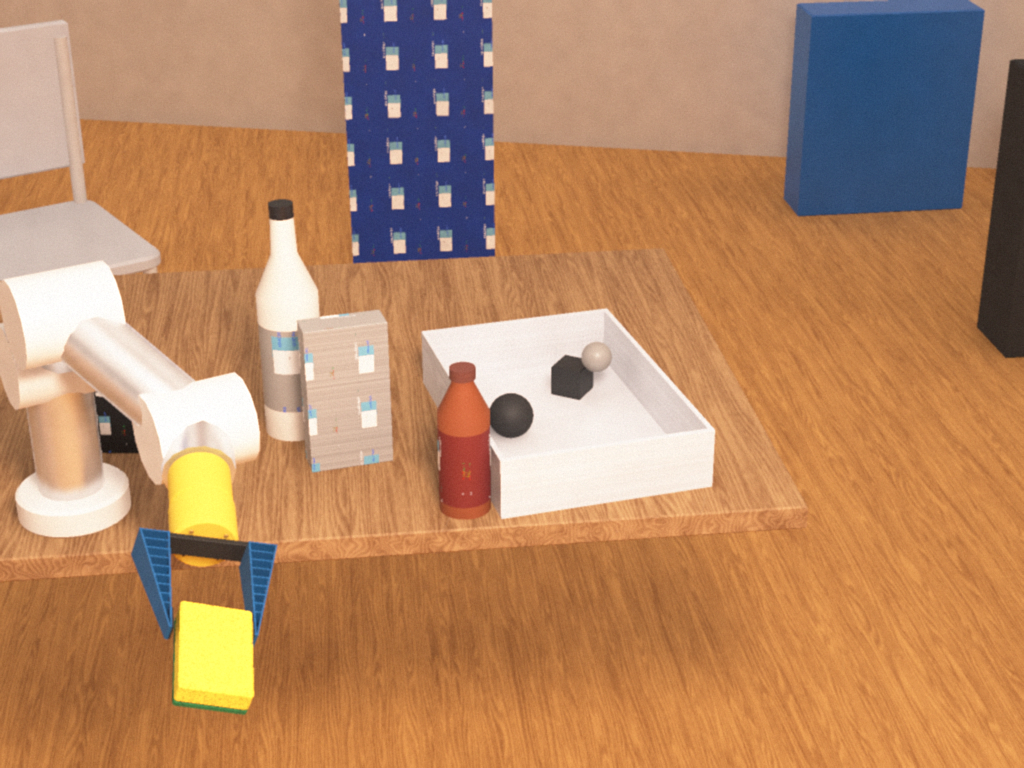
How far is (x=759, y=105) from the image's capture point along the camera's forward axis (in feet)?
17.27

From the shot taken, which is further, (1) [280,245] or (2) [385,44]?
(2) [385,44]

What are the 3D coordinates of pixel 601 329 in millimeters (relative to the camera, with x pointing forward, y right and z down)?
(2263, 122, -75)

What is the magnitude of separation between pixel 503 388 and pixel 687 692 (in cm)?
79.6

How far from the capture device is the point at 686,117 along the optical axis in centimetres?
532.8

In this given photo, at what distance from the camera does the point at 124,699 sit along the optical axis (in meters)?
2.73

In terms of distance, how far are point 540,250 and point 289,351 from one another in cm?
260.4

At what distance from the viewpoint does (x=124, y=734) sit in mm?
2647

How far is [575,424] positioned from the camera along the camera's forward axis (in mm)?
2103

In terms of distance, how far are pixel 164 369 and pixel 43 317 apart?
132 millimetres

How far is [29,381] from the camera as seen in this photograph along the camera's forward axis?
1777 millimetres

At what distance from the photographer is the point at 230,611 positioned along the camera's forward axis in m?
1.53

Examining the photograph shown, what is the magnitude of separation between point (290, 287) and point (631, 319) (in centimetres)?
60.9

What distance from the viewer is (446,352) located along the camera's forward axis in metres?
2.21

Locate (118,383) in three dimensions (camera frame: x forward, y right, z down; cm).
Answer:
(170.9, -40.6, -0.1)

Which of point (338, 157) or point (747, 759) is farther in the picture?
point (338, 157)

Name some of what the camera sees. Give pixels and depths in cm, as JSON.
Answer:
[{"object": "cube", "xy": [570, 378], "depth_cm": 215.7}, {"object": "bottle", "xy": [464, 447], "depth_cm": 185.5}]

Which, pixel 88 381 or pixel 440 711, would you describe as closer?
pixel 88 381
